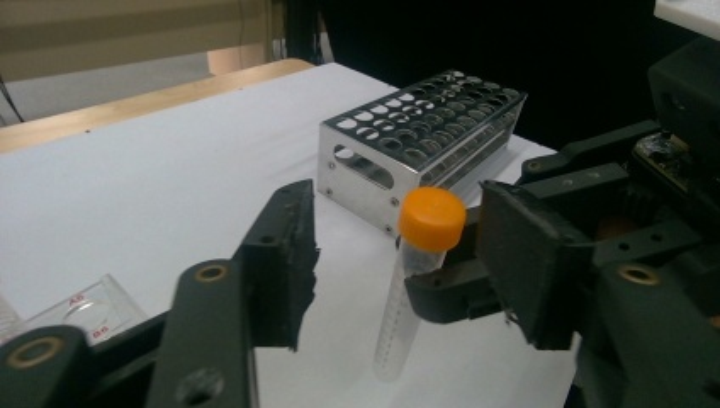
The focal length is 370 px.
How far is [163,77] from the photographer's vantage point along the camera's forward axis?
2.10 metres

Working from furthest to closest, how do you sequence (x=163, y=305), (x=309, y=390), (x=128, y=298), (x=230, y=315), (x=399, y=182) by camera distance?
(x=399, y=182)
(x=163, y=305)
(x=309, y=390)
(x=128, y=298)
(x=230, y=315)

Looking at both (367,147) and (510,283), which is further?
(367,147)

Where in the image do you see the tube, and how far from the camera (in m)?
(396, 335), 0.164 m

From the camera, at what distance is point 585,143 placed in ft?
0.55

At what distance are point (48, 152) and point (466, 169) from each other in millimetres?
417

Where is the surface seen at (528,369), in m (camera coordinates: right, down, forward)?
(0.112, 0.110, 0.243)

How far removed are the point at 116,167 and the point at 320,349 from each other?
0.905 ft

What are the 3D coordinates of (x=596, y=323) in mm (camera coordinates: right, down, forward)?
(45, 23, 70)

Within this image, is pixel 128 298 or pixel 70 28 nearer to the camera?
pixel 128 298

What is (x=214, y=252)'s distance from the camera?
0.951 feet

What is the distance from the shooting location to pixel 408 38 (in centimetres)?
122.8

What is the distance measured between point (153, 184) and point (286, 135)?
15.7cm

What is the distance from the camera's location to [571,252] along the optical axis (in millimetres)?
73

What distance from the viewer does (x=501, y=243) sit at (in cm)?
9.5

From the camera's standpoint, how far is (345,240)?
31.6cm

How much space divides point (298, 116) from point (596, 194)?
38.9 centimetres

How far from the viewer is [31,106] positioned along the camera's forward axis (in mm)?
1713
